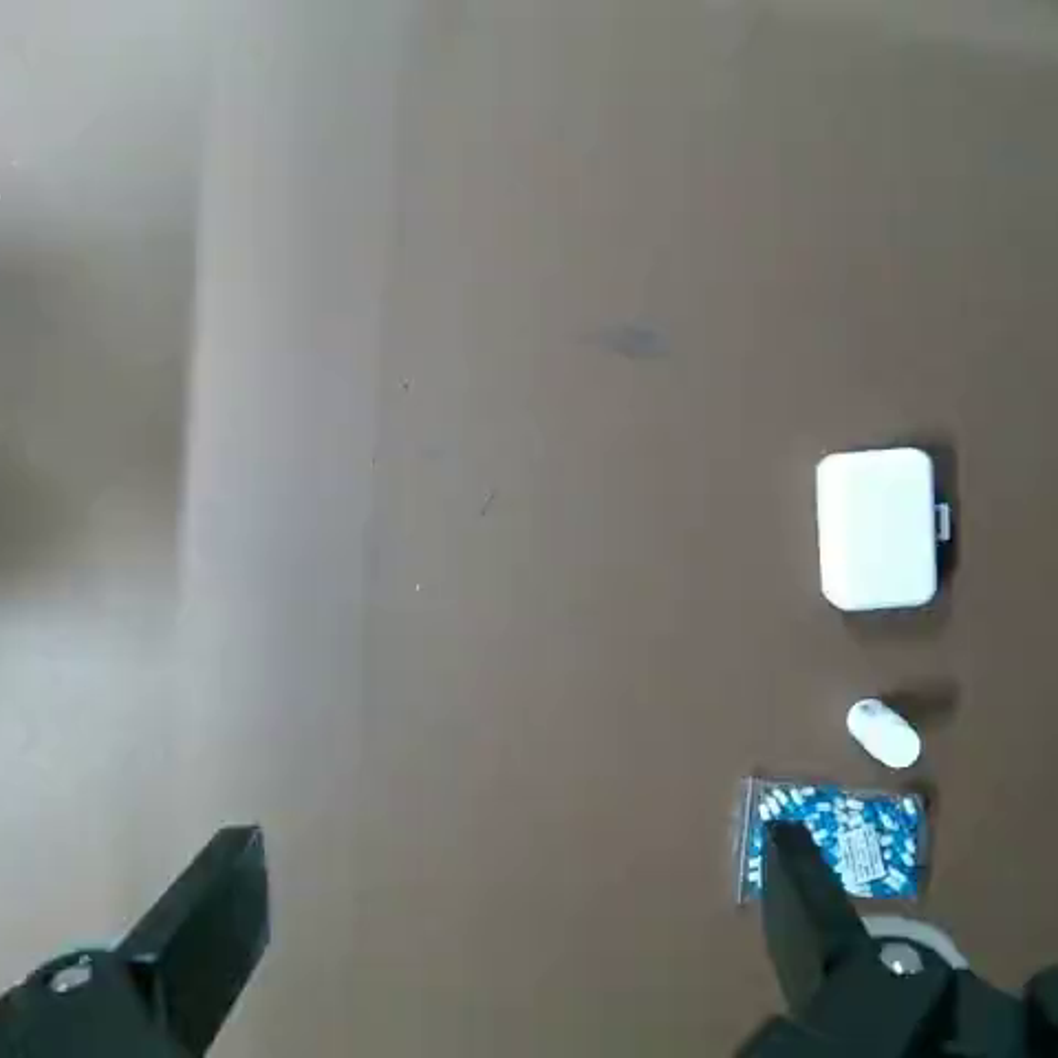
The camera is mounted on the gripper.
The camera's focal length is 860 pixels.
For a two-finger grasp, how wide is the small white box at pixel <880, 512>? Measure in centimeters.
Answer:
7.8 cm
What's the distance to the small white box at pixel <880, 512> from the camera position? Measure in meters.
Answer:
0.572 m
